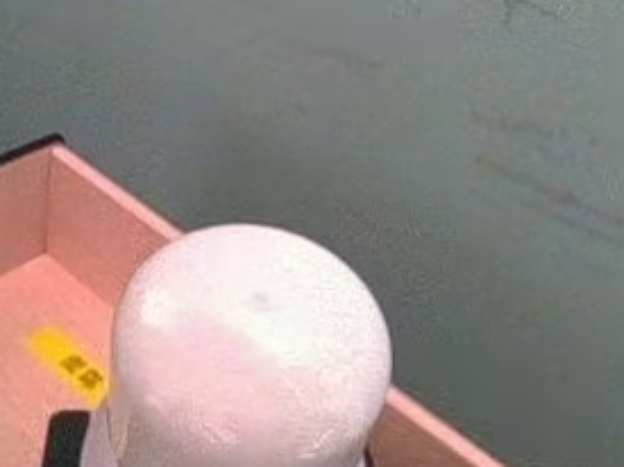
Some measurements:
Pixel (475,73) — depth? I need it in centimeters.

33.2

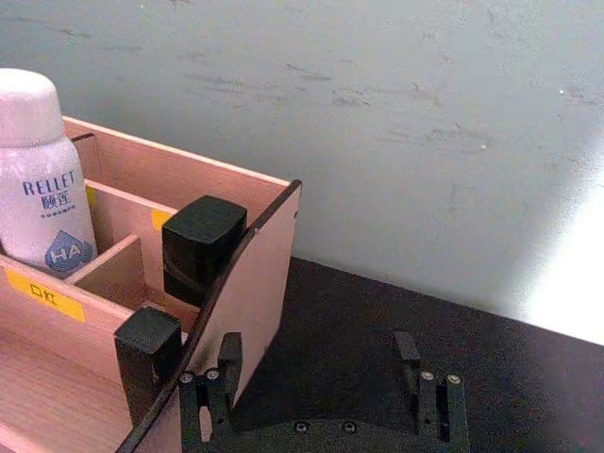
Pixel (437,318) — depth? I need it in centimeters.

35.7

